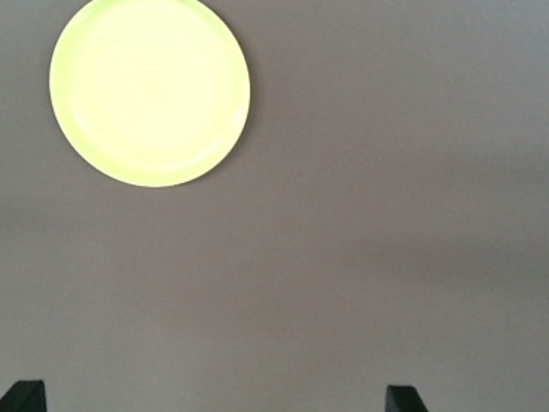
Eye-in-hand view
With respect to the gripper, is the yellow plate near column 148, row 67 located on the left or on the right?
Left
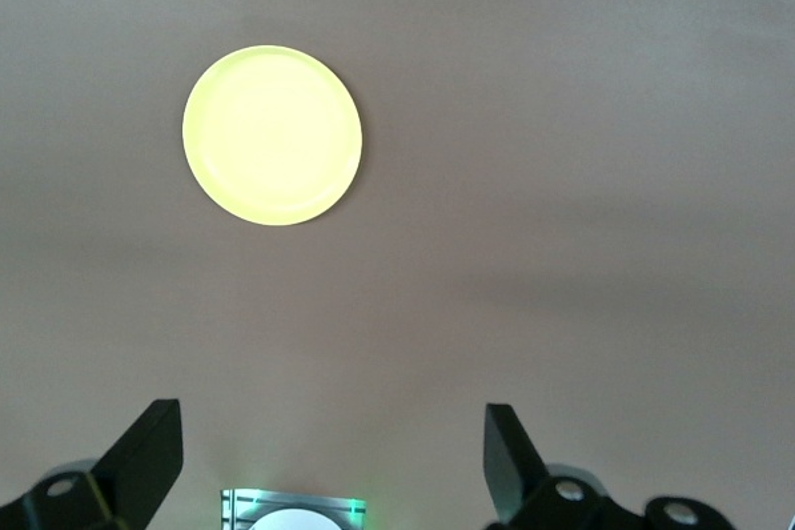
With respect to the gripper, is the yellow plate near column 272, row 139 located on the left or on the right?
Left
